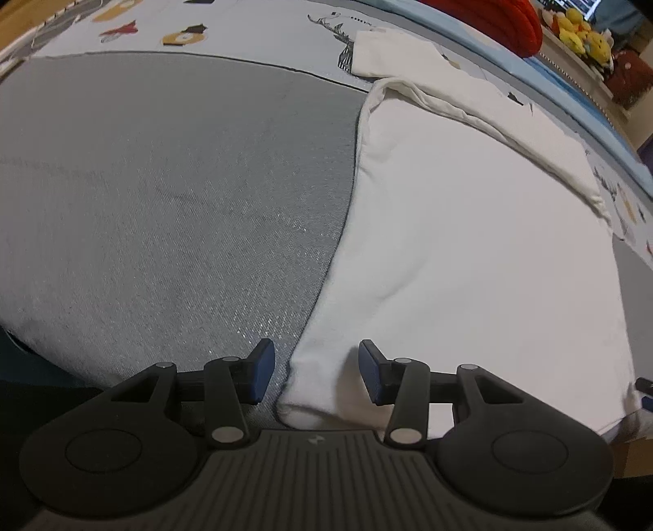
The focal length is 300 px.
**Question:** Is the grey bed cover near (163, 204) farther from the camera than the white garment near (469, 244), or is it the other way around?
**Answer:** It would be the white garment.

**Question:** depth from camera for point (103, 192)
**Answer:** Maybe 18.4 cm.

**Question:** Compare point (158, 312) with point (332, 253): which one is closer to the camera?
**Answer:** I'd say point (158, 312).

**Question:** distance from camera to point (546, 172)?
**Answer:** Depth: 33.7 cm.

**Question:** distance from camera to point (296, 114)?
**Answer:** Estimated at 25.2 cm.

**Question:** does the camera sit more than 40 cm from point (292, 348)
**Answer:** Nope

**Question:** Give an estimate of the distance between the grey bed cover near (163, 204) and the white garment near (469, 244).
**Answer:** Approximately 24.2 cm.

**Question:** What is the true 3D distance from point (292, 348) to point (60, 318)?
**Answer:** ~15.9 cm

